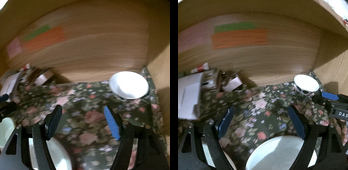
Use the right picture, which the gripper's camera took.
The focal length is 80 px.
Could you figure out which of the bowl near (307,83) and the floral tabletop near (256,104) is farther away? bowl
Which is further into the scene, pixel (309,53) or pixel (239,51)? pixel (309,53)
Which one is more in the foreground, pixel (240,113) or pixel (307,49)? pixel (240,113)
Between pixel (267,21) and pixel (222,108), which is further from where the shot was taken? pixel (222,108)
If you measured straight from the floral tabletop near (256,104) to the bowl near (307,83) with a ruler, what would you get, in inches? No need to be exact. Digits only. 12
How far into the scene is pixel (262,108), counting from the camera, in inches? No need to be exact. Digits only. 12
